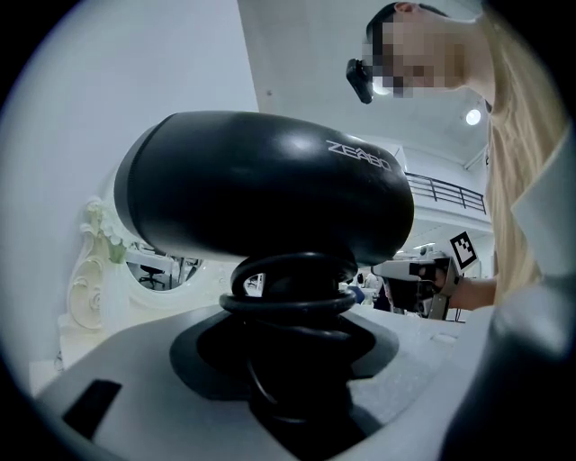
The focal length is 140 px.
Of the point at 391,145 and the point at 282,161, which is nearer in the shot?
the point at 282,161

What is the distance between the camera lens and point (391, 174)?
0.241 feet

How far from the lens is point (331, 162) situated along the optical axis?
0.064 meters

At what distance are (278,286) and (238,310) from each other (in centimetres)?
2.7

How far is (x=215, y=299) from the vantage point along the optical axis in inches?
23.93

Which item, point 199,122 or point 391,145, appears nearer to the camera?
point 199,122

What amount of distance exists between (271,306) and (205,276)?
2.105 feet

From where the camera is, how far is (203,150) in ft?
0.171

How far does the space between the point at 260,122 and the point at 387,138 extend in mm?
5087

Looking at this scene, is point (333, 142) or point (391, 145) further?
point (391, 145)

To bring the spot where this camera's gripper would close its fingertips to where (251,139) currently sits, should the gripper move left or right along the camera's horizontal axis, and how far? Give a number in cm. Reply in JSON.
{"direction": "left", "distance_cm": 2.6}

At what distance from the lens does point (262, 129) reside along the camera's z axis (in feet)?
0.199

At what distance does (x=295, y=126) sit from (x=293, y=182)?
3.8cm

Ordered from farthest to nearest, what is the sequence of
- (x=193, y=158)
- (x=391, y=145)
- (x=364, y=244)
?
1. (x=391, y=145)
2. (x=364, y=244)
3. (x=193, y=158)

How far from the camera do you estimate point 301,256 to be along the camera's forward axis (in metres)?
0.067

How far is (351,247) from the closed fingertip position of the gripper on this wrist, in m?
0.062

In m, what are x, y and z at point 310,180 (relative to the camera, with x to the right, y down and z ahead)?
(0.010, -0.024, 0.061)

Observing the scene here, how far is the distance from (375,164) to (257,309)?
0.361 ft

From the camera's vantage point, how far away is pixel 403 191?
0.241 ft

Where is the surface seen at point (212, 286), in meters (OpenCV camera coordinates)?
(-0.371, 0.276, 0.593)

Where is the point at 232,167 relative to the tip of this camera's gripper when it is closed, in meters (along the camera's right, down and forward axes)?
(-0.032, -0.082, -0.056)

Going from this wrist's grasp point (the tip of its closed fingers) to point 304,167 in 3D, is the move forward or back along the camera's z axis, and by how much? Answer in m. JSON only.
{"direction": "back", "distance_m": 0.050}

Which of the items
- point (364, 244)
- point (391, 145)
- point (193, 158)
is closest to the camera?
point (193, 158)

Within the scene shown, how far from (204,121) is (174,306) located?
59.6 centimetres

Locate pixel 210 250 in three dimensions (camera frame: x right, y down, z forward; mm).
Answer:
(-47, 12, 75)

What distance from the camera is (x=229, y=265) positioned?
2.428 feet

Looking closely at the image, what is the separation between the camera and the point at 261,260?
0.231 feet
